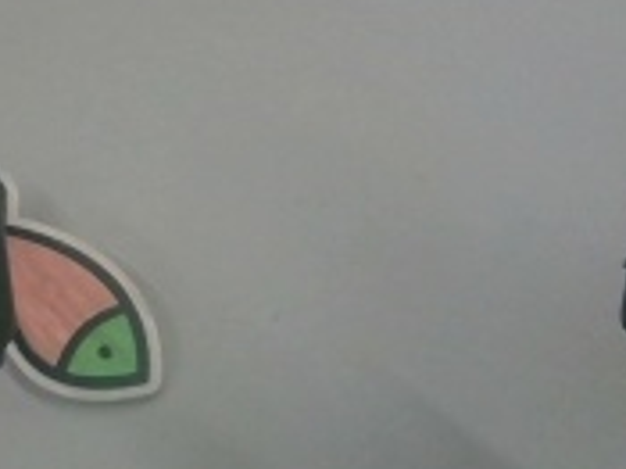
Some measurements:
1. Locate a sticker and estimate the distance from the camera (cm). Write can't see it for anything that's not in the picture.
76,334, 13.7 cm
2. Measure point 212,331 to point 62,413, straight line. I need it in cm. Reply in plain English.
Somewhere around 3.0 cm.
